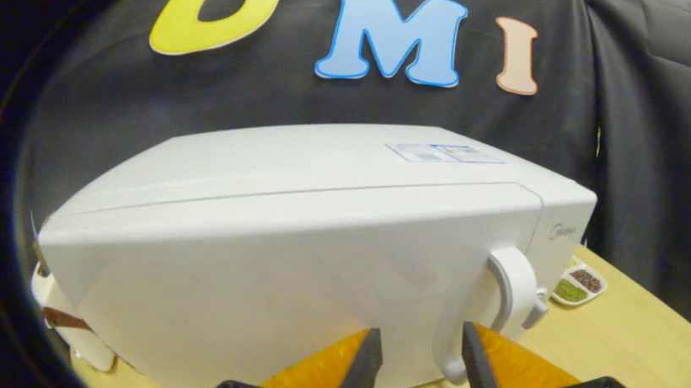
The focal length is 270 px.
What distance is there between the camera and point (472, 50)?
60.6 cm

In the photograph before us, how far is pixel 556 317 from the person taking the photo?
300 mm

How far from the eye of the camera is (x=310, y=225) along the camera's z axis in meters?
0.121

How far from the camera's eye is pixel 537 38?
2.013 ft

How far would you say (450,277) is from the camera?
14.8 centimetres

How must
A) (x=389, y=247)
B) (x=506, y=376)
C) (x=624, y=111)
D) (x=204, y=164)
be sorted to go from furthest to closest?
1. (x=624, y=111)
2. (x=204, y=164)
3. (x=389, y=247)
4. (x=506, y=376)

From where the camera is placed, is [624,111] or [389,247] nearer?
[389,247]

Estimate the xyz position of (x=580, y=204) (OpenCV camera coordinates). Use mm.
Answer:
(177, 5, 149)

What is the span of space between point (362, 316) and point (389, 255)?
0.052m

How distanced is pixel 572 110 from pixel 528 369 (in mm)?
1064

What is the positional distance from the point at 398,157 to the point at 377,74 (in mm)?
471

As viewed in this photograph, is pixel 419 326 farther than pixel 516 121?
No

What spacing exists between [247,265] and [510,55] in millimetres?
913

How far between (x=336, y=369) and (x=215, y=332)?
0.092 metres

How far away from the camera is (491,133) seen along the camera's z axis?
2.288 feet

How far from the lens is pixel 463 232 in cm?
13.7

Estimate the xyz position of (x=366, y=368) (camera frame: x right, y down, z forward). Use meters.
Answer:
(0.004, 0.085, 0.095)

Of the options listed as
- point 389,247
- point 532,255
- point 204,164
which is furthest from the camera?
point 204,164

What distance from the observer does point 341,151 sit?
22.7 cm

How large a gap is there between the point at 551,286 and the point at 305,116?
0.566 meters

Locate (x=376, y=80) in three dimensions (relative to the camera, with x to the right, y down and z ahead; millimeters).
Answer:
(57, -308, 590)

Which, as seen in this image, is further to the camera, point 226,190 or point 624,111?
point 624,111

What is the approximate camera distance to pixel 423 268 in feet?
0.461
